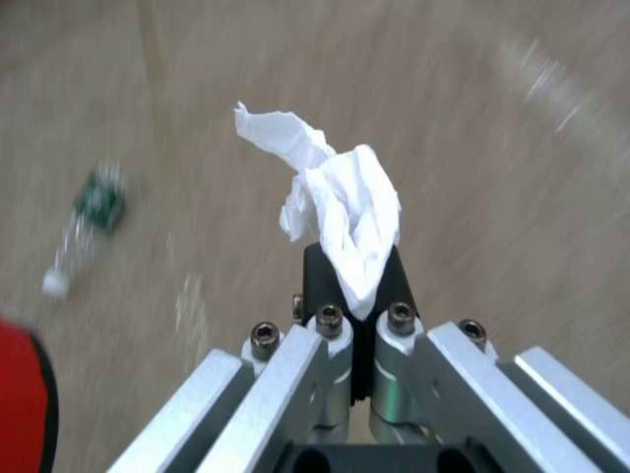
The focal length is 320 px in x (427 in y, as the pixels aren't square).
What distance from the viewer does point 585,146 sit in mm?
350

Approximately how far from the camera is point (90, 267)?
19.63 inches

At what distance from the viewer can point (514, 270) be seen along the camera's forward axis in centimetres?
31.7

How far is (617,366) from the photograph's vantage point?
0.872 feet

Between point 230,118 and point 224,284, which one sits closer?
point 224,284

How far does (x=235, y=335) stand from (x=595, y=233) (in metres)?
0.38

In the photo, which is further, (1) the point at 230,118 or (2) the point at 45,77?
(2) the point at 45,77

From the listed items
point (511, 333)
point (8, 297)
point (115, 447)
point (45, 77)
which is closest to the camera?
point (511, 333)

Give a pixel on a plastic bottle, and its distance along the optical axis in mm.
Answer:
[86,219], 512 mm

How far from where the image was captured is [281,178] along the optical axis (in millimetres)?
448

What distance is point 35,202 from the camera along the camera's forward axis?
0.58 m

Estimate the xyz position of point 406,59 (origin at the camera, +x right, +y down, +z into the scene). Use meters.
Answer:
(0.136, -0.199, 0.478)

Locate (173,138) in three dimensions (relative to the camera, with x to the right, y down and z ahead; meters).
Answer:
(-0.244, -0.125, 0.545)

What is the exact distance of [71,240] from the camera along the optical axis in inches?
20.65

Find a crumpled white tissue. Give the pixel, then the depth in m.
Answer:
(341, 197), 0.122 m

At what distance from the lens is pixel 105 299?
0.47 metres

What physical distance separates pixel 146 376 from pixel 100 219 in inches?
8.92

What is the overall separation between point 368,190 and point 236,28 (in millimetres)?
624

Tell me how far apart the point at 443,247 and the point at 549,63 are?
0.809 ft
